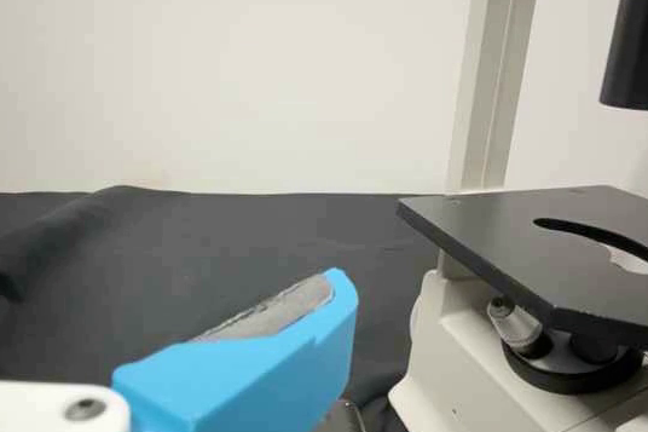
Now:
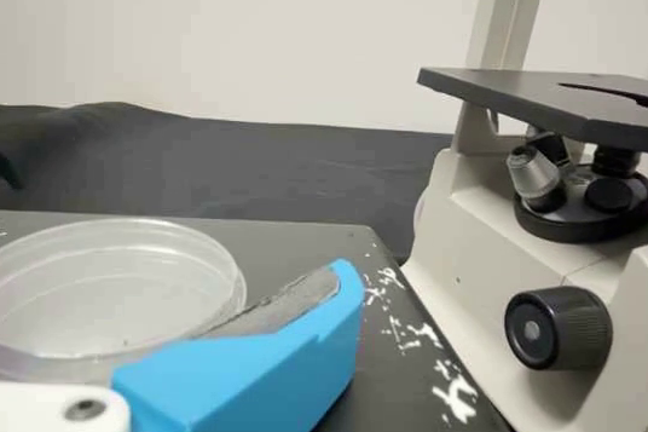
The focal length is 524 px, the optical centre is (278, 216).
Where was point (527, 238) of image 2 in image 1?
[517, 384]
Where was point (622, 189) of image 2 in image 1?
[605, 343]
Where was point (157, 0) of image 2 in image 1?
[155, 91]
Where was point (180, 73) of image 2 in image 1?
[180, 156]
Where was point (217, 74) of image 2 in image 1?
[215, 156]
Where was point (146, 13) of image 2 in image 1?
[145, 104]
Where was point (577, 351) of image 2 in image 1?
out of view
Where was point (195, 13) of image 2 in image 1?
[191, 101]
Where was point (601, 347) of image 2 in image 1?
out of view
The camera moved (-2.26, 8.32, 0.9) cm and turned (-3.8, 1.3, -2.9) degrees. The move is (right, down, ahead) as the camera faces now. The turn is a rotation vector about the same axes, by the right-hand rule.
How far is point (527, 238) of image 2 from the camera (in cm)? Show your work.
Same point in image 1: (517, 384)
Lens distortion: small
Corrected for the turn = (517, 384) rotated by (3.8, -1.3, 2.9) degrees = (491, 356)
Parallax in y = 356 − 238 = 118 px
Pixels from centre = 356 − 216 = 140 px
Depth = (focal length × move down − pixels from centre × move ahead) ÷ parallax = (524 × 8.32 − 140 × 0.9) ÷ 118 = (4359.68 − 126) ÷ 118 = 4233.68 ÷ 118 = 35.9 cm
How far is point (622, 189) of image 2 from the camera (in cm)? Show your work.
Same point in image 1: (605, 343)
Lens distortion: too large to triangulate
Depth by eye ≈ 34.2 cm
